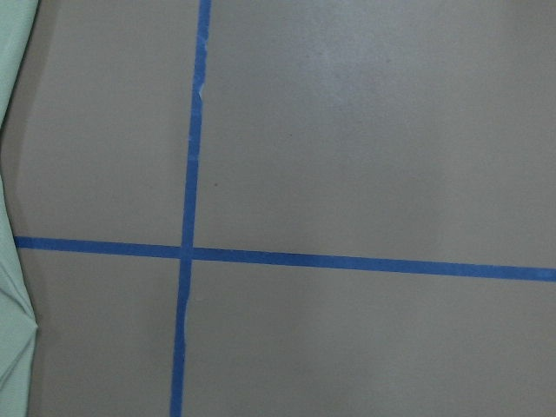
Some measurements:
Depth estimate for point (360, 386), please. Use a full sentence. From where the picture was taken, point (360, 386) is about 0.314 metres away.
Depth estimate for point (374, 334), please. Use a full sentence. From where the picture was taken, point (374, 334) is about 0.316 metres away.
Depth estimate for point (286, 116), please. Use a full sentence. From where the picture was taken, point (286, 116) is about 0.331 metres away.
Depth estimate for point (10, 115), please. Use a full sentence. From where the picture was taken, point (10, 115) is about 0.347 metres away.
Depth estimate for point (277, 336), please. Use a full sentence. From where the picture was taken, point (277, 336) is about 0.320 metres away.
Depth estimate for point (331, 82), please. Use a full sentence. From where the picture was taken, point (331, 82) is about 0.331 metres away.
